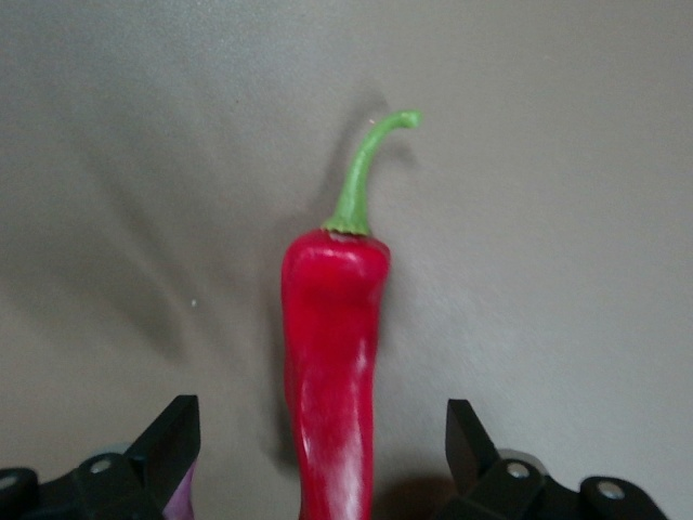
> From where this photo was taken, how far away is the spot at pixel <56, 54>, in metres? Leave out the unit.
0.153
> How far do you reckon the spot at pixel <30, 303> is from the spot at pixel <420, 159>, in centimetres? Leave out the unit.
16.9
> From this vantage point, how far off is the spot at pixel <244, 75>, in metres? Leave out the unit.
0.160
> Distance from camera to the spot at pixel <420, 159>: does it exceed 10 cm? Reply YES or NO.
YES
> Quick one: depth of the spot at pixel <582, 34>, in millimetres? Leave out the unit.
169
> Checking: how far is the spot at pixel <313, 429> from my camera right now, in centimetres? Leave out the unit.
15.3
